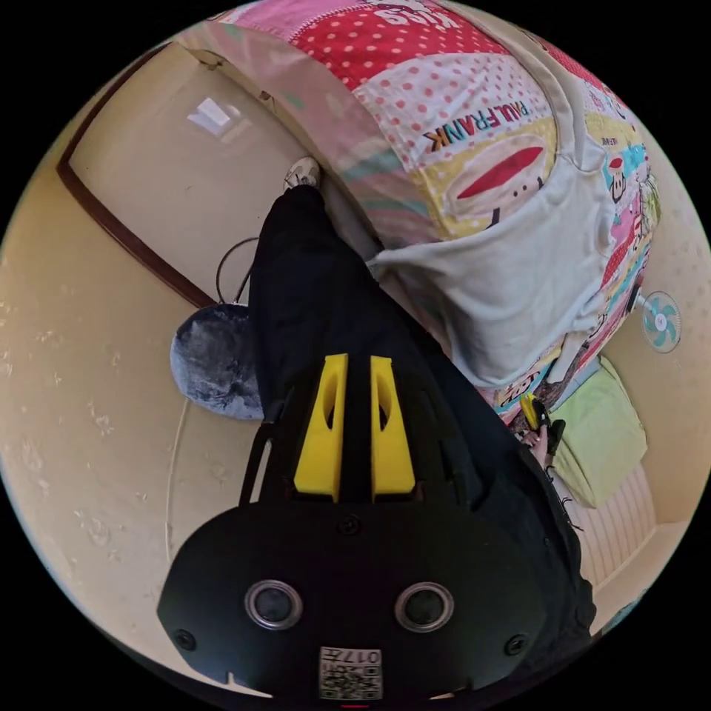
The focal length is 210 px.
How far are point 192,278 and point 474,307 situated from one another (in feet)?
3.037

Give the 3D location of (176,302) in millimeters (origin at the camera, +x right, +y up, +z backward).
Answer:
(-640, 212, -557)

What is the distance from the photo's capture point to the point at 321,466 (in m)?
0.067

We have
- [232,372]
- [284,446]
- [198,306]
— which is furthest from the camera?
[198,306]

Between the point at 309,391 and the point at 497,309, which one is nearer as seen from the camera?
the point at 309,391

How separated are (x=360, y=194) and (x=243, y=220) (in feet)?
1.610

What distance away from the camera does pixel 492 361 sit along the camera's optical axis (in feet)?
1.334

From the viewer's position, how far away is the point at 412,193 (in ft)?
0.645

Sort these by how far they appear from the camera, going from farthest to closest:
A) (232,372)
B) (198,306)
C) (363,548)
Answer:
(198,306), (232,372), (363,548)

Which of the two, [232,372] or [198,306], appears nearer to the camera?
[232,372]

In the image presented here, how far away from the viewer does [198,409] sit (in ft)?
1.497

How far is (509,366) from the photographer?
40.8 cm

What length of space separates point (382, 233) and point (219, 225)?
0.584m

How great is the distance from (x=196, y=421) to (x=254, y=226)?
0.637 m

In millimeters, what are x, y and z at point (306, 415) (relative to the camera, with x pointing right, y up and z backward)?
(-21, -22, -84)

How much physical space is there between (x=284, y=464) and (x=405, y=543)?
0.154ft

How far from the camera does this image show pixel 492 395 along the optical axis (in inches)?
22.10

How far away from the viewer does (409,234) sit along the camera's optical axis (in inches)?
11.50

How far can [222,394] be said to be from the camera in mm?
412

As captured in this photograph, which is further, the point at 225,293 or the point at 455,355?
the point at 225,293

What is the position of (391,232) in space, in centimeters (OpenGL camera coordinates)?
(6.5, 24.5, -34.8)

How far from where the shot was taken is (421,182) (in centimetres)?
16.8

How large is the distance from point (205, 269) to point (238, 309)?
1.870 ft
